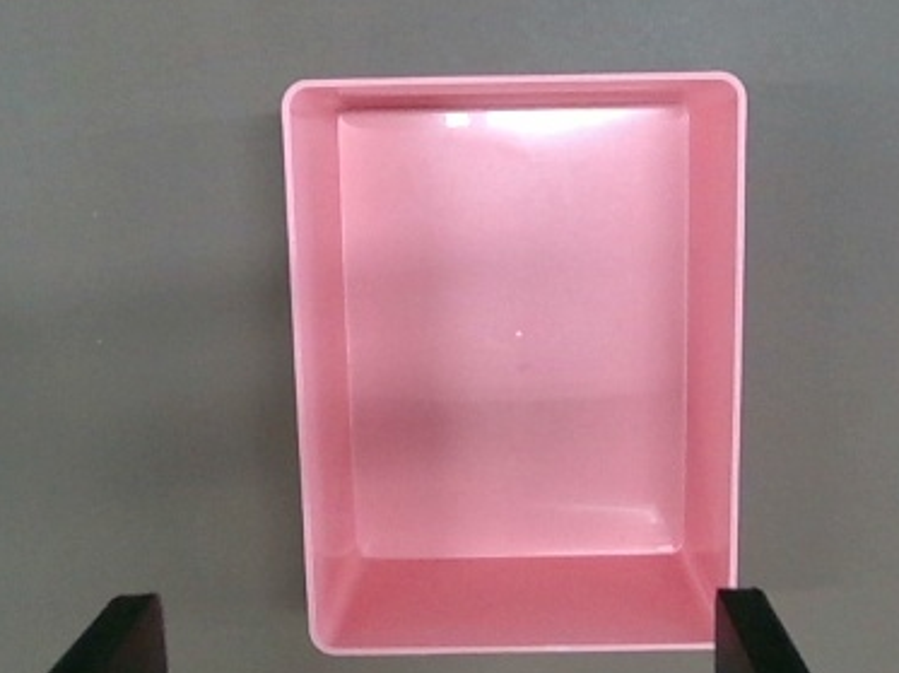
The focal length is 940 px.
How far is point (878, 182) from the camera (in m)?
0.58
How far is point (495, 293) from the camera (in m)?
0.60
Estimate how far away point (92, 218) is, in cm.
59.4
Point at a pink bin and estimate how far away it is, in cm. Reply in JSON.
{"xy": [514, 249], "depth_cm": 59.3}
